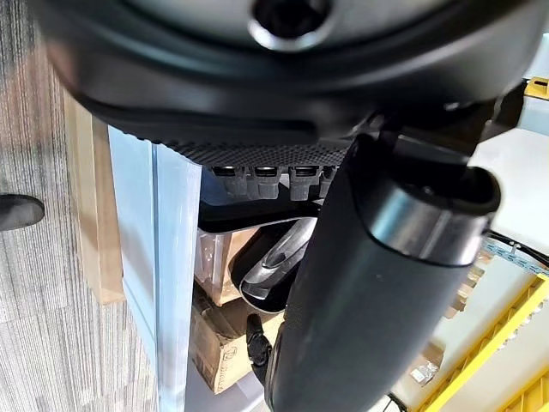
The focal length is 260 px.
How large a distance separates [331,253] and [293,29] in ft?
0.149

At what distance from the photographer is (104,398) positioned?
84.0cm

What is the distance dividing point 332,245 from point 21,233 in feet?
2.281

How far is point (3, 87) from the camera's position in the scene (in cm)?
40.9

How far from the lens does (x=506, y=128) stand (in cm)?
6.0

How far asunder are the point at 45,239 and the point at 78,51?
678mm

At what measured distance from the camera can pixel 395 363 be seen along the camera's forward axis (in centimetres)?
6.9

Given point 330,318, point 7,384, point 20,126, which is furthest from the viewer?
point 7,384

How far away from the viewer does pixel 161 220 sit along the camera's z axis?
0.554ft

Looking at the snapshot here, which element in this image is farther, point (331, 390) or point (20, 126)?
point (20, 126)

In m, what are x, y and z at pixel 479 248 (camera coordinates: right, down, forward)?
(0.040, 0.007, 0.055)

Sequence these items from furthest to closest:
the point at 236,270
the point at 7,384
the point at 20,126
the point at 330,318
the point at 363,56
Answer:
the point at 7,384
the point at 20,126
the point at 236,270
the point at 330,318
the point at 363,56

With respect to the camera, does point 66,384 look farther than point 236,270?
Yes

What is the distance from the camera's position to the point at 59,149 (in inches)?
18.83

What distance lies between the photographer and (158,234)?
17.8cm

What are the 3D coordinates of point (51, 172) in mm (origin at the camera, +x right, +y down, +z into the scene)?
(-441, -83, 489)

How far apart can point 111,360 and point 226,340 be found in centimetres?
65.8

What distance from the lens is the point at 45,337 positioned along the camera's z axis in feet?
2.045

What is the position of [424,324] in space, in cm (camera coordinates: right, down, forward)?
(3.2, 2.5, 6.1)

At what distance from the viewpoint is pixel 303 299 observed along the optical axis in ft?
0.251

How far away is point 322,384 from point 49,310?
2.552ft

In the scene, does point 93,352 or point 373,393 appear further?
point 93,352

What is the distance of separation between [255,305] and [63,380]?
0.755m
